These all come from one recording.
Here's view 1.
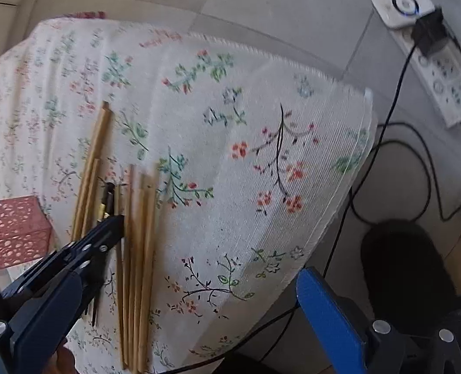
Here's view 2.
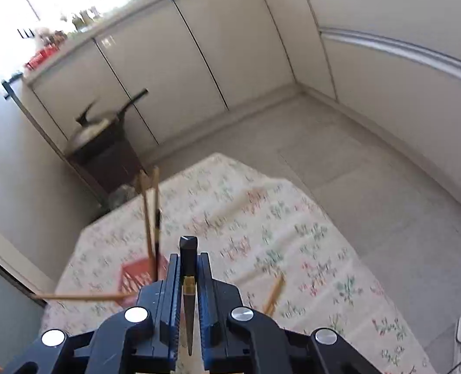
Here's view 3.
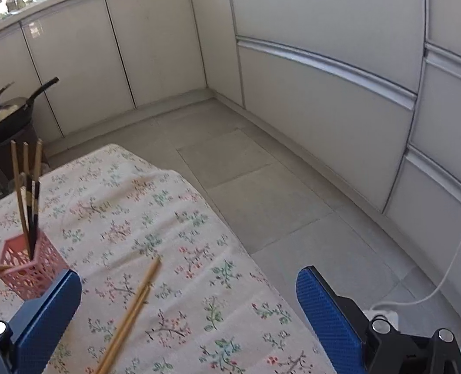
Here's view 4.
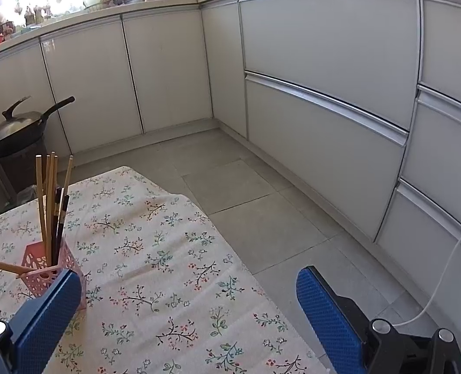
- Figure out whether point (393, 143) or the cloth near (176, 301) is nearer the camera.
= cloth near (176, 301)
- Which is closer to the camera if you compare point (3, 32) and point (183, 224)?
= point (183, 224)
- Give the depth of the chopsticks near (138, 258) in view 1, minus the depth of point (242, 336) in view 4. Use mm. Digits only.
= -98
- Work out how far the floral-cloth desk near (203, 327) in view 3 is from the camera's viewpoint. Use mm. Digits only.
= 287
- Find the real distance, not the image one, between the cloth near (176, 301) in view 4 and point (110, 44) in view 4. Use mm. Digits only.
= 1184
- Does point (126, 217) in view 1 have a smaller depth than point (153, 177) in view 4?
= Yes
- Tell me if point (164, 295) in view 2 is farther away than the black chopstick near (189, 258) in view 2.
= No
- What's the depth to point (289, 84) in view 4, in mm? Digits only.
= 816
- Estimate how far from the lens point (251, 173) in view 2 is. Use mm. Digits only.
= 604
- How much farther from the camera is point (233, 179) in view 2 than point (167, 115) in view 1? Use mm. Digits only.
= 396
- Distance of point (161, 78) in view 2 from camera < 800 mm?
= No
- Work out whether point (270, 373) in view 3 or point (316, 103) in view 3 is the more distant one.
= point (316, 103) in view 3
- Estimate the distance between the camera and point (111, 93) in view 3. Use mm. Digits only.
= 1164
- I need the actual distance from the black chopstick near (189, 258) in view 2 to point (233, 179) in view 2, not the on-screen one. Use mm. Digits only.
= 466
